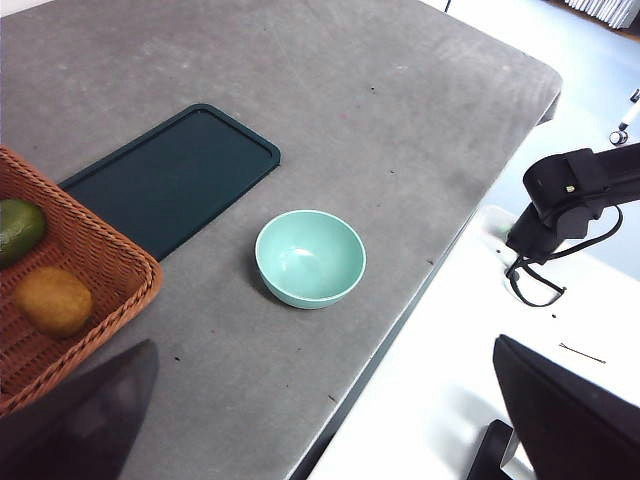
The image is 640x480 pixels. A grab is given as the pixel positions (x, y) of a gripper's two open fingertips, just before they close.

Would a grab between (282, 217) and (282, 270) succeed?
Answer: No

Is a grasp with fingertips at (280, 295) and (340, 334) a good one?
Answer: No

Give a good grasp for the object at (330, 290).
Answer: [[311, 270], [369, 308]]

